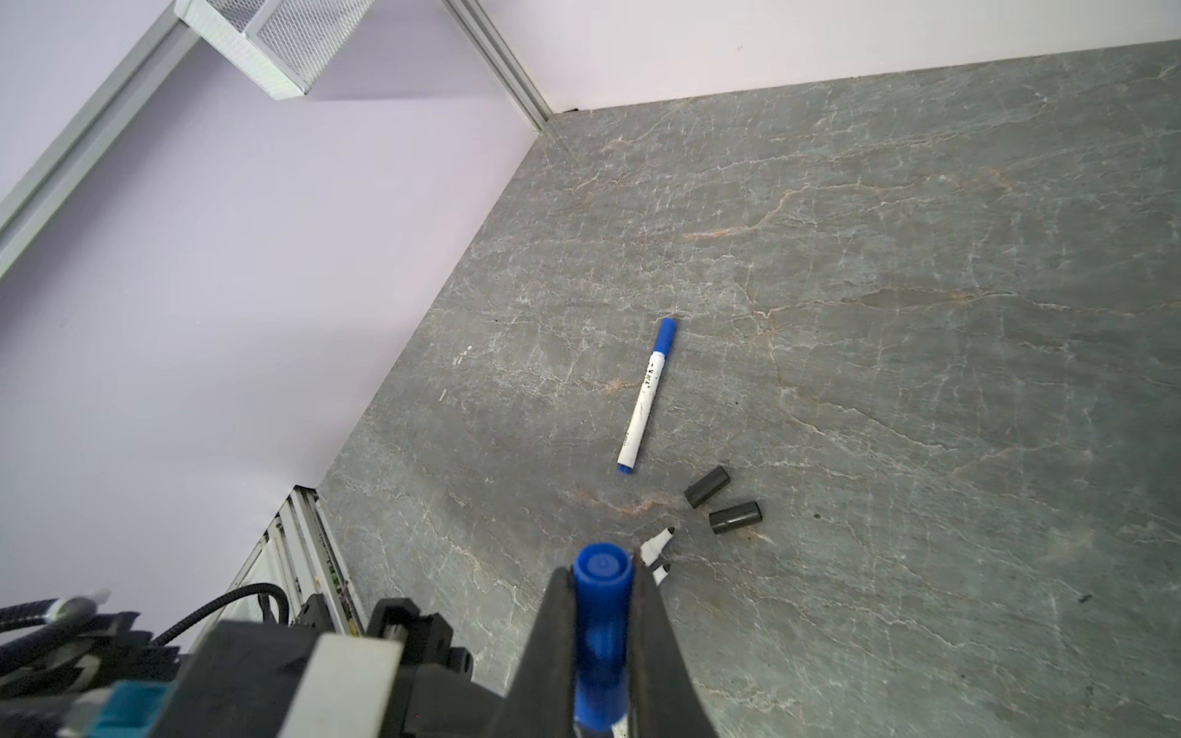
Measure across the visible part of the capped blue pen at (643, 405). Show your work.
Actual size ~ 13.9 cm
Edges: (623, 471), (670, 318)
Size in pixels = sqrt((670 - 623)**2 + (471 - 318)**2) = 160 px
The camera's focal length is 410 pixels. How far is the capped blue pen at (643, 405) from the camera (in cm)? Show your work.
Depth = focal length * actual size / size in pixels = 410 * 13.9 / 160 = 35.6 cm
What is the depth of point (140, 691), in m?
0.10
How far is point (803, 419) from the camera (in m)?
0.30
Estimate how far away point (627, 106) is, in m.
0.61
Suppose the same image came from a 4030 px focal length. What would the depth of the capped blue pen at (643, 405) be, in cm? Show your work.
Depth = focal length * actual size / size in pixels = 4030 * 13.9 / 160 = 350.1 cm
